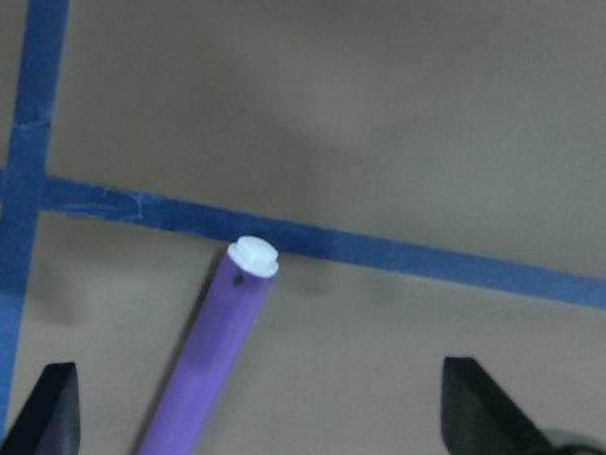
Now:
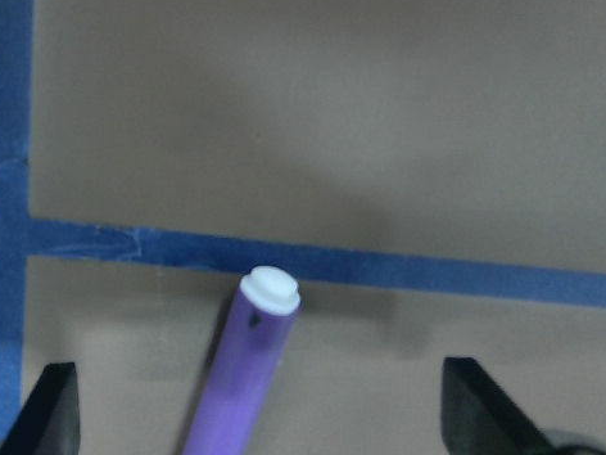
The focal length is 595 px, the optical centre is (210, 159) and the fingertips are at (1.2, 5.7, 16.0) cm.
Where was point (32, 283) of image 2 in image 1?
[41, 236]
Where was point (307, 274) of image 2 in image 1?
[285, 246]
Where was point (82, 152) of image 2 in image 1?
[100, 121]
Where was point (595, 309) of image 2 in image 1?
[528, 296]
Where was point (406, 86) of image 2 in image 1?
[384, 90]
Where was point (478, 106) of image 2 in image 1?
[443, 113]
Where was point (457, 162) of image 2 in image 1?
[423, 161]
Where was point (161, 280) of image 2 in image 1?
[156, 242]
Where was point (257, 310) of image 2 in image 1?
[241, 273]
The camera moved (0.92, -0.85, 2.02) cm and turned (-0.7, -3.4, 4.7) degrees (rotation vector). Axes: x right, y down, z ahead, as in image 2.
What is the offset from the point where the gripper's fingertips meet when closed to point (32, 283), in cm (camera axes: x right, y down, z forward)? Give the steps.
In image 1: (41, 236)
Lens distortion: small
With the camera's turn undone = (41, 236) rotated by (0.7, 3.4, -4.7) degrees = (85, 239)
Disparity in x = 85 - 32 = 53 px
Pixels from centre = 85 - 210 = -125 px
Depth = (focal length * move right - pixels from centre * move ahead) / disparity = (595 * 0.92 - (-125) * 2.02) / 53 = (547.4 - (-252.5)) / 53 = 799.9 / 53 = 15.1 cm
Right of the camera = (x - centre x) * depth / focal length = (32 - 210) * 15.1 / 595 = -4.5 cm
Down from the camera = (y - centre y) * depth / focal length = (283 - 159) * 15.1 / 595 = 3.1 cm
From the fingertips = (right, down, depth) - fingertips = (-4.5, 3.1, 15.1) - (1.2, 5.7, 16.0) = (-5.7, -2.6, -0.9) cm
If I closed now, would that point be between the fingertips? no
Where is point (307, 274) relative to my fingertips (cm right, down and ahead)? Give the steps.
In image 1: (285, 246)
Lens distortion: small
With the camera's turn undone = (285, 246) rotated by (0.7, 3.4, -4.7) degrees = (328, 231)
Disparity in y = 231 - 274 = -43 px
Pixels from centre = 231 - 159 = 72 px
Depth = (focal length * move down - pixels from centre * move ahead) / disparity = (595 * (-0.85) - 72 * 2.02) / (-43) = (-505.75 - 145.44) / (-43) = -651.19 / (-43) = 15.1 cm
Right of the camera = (x - centre x) * depth / focal length = (307 - 210) * 15.1 / 595 = 2.5 cm
Down from the camera = (y - centre y) * depth / focal length = (274 - 159) * 15.1 / 595 = 2.9 cm
From the fingertips = (right, down, depth) - fingertips = (2.5, 2.9, 15.1) - (1.2, 5.7, 16.0) = (1.3, -2.8, -0.9) cm
If I closed now, would that point be between the fingertips? no
